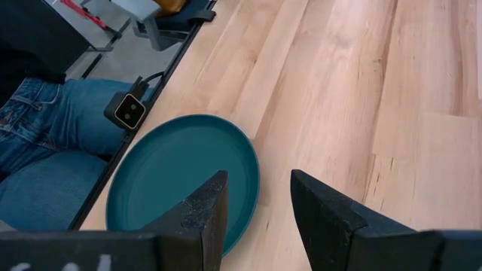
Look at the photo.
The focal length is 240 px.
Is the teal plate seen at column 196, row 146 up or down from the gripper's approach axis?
down
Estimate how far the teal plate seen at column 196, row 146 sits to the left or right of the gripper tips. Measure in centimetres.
left 7.0 centimetres
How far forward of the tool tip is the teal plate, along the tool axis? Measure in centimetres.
about 21.2 centimetres
